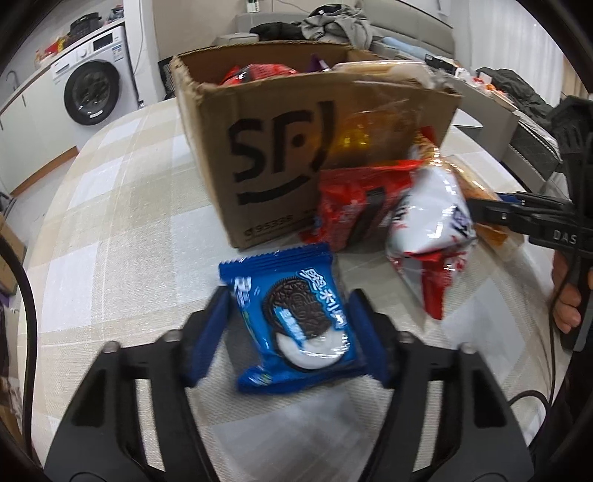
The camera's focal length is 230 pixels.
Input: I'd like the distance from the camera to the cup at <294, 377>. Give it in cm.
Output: no cup in this image
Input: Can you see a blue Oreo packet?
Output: yes
